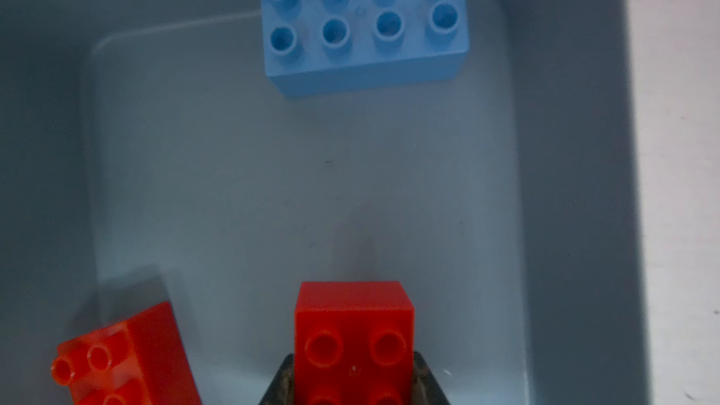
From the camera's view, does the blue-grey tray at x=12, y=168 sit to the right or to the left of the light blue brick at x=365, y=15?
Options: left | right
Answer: left
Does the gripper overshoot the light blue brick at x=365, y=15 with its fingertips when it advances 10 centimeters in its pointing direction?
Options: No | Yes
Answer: Yes
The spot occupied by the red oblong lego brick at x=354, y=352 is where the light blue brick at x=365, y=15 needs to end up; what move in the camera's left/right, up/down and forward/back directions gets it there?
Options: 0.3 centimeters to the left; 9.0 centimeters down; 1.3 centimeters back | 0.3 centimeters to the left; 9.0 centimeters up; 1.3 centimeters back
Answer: 0.3 centimeters to the left; 9.0 centimeters down; 1.3 centimeters back
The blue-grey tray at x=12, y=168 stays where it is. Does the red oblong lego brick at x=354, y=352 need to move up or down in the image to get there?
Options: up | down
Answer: up
